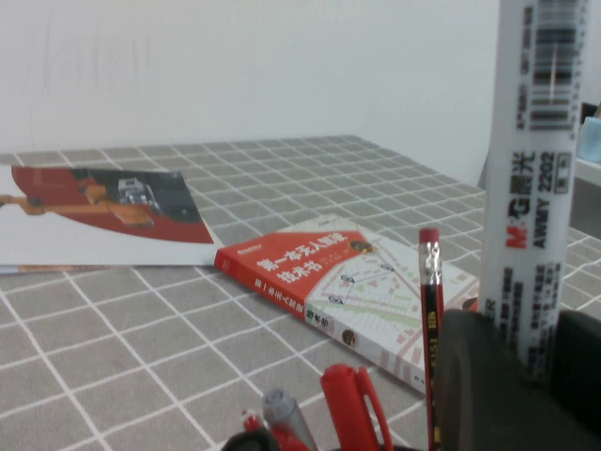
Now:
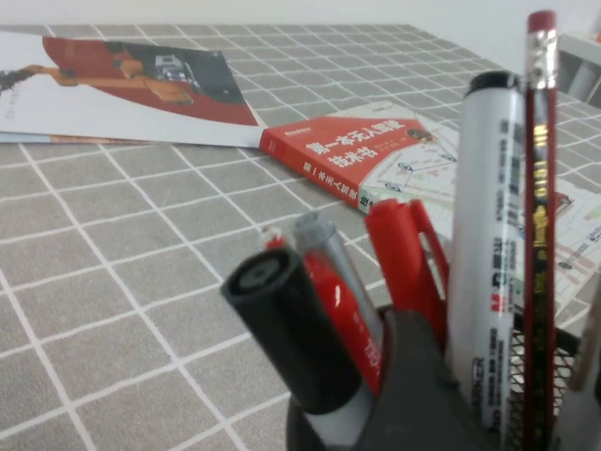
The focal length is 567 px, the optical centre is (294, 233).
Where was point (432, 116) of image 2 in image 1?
[373, 226]
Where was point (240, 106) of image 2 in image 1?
[197, 225]
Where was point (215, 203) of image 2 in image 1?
[172, 323]
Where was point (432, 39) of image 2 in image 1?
[375, 149]
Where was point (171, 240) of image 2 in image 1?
[129, 363]
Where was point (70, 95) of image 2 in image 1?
[37, 223]
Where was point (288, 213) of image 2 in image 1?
[240, 329]
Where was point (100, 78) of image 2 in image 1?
[65, 205]
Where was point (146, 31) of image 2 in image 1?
[109, 155]
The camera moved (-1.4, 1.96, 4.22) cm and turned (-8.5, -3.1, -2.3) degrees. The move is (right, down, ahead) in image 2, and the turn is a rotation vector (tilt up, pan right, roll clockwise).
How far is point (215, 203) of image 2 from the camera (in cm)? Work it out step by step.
Same point in image 1: (172, 323)
Lens distortion: small
Corrected for the turn = (172, 323) rotated by (8.5, 3.1, 2.3) degrees = (203, 233)
Disparity in y = 233 - 203 = 30 px
Pixels from centre = 233 - 233 = 0 px
Depth = (focal length * move down - pixels from centre * move ahead) / disparity = (567 * 1.96 - 0 * 4.22) / 30 = (1111.32 - 0) / 30 = 1111.32 / 30 = 37.0 cm
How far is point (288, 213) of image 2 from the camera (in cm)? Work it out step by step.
Same point in image 1: (240, 329)
Lens distortion: small
Corrected for the turn = (240, 329) rotated by (8.5, 3.1, 2.3) degrees = (269, 242)
Disparity in y = 242 - 213 = 29 px
Pixels from centre = 242 - 233 = 9 px
Depth = (focal length * move down - pixels from centre * move ahead) / disparity = (567 * 1.96 - 9 * 4.22) / 29 = (1111.32 - 37.98) / 29 = 1073.34 / 29 = 37.0 cm
